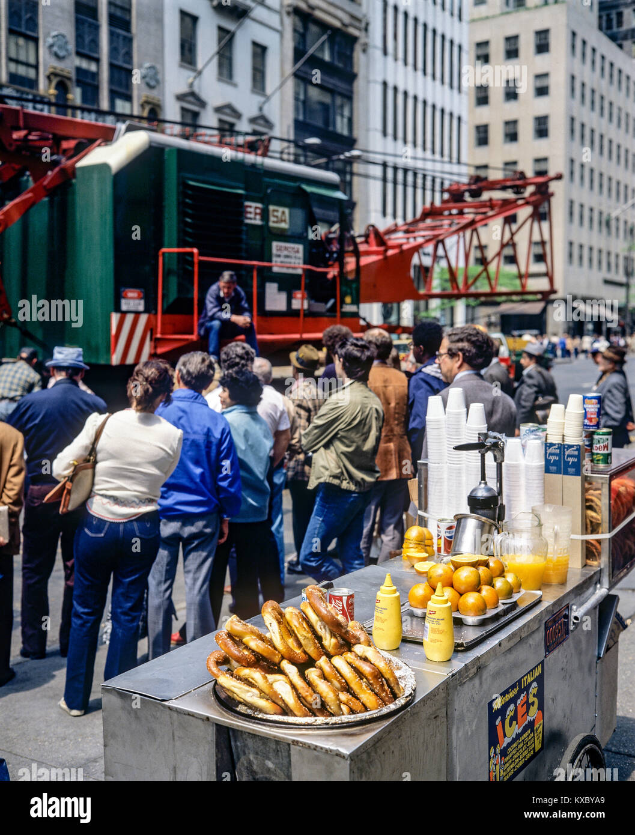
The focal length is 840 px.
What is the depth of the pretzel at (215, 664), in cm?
268.0
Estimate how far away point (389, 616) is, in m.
2.953
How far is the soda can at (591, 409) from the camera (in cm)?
455.5
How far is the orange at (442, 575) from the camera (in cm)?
329.1
